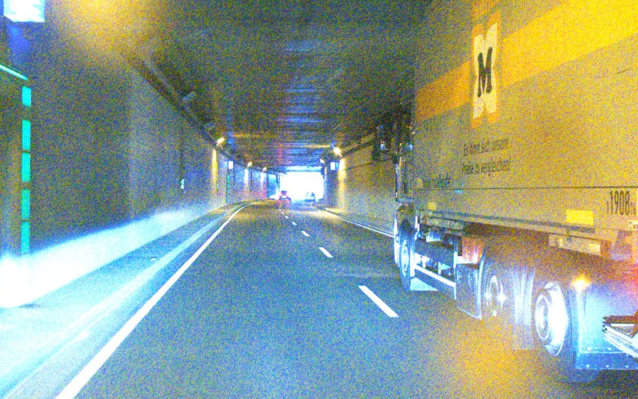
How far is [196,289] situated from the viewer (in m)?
12.4

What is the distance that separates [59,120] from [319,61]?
37.9 feet

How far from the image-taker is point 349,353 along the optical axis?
310 inches

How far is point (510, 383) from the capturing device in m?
6.85

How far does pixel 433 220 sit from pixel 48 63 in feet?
17.6

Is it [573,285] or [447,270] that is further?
[447,270]

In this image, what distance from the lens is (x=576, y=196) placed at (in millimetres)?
6312

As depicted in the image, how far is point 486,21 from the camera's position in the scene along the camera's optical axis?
28.9 ft

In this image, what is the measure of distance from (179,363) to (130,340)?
44.8 inches

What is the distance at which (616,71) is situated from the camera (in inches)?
227

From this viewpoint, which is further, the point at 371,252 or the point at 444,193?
the point at 371,252

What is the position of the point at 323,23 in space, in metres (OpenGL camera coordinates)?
(0.08, 3.33, -16.52)

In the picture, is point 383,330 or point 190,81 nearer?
point 383,330

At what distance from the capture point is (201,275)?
1444 cm

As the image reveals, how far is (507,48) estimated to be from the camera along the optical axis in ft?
25.9

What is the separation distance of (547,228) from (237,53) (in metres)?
14.0

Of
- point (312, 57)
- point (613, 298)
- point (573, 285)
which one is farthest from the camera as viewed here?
point (312, 57)

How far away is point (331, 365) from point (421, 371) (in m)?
0.79

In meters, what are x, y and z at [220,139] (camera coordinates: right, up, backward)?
(-6.04, 3.52, -50.71)

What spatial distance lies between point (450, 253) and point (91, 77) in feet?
19.6

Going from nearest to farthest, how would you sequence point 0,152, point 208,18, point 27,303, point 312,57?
point 0,152
point 27,303
point 208,18
point 312,57

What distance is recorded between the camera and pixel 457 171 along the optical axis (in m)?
9.98

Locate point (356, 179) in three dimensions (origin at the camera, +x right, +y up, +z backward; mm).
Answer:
(2403, 1238, -53436)
